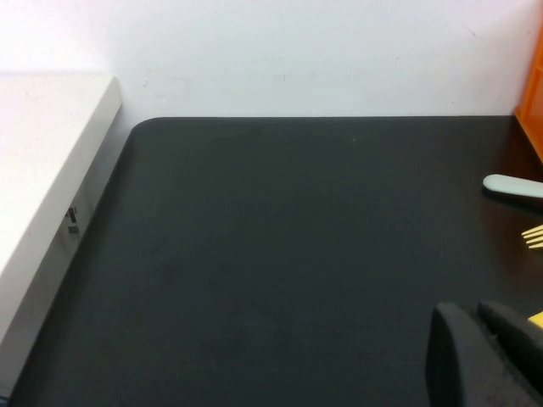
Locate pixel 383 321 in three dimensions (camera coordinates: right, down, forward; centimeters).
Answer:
(7.5, 7.9, 34.8)

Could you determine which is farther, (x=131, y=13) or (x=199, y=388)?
(x=131, y=13)

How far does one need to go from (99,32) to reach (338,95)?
0.254 meters

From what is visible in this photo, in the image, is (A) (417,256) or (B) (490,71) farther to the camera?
(B) (490,71)

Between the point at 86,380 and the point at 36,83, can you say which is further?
the point at 36,83

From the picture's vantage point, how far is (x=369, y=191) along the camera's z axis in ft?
1.503

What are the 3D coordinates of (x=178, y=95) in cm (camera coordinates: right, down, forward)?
(-10.3, -12.1, 55.8)

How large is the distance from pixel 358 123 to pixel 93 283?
318mm

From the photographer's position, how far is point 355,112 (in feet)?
1.847

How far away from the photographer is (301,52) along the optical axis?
20.64 inches

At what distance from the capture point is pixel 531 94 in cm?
51.1

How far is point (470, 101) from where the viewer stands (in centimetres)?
55.1

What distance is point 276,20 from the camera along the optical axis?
50.5cm

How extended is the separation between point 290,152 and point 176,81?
150 mm

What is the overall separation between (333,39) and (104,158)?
0.277 meters

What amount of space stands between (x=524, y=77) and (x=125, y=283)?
0.445m

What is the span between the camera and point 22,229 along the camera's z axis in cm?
36.7

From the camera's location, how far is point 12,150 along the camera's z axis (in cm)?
44.7

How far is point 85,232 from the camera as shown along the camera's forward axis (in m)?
0.427

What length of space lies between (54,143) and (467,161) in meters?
0.381

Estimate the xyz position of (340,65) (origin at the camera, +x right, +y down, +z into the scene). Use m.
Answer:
(0.071, -0.146, 0.532)
